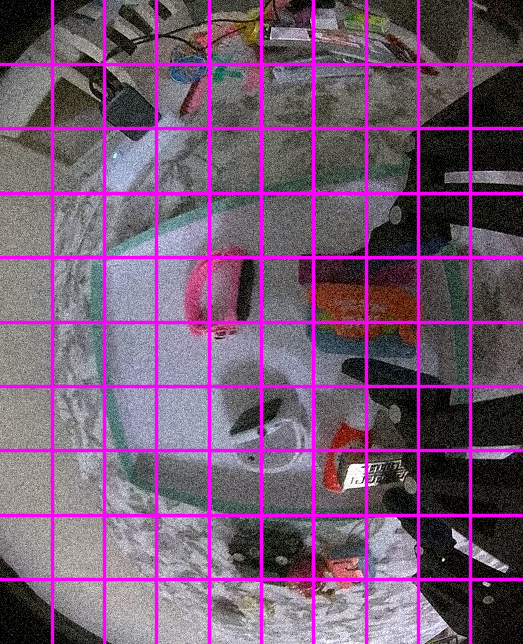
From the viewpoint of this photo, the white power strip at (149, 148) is 19.8 cm away.
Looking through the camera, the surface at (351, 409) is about 14.0 cm away.
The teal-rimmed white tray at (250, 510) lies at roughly 14.7 cm from the camera.
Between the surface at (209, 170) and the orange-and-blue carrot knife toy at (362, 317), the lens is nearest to the orange-and-blue carrot knife toy at (362, 317).
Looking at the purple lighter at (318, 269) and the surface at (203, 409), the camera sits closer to the purple lighter at (318, 269).
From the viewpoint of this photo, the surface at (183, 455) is 18.7 cm away.
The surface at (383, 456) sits 12.3 cm from the camera.
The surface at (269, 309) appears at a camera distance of 16.8 cm.
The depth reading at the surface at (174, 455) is 18.9 cm.
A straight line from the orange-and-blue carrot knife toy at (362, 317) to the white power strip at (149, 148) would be 27.8 cm long.
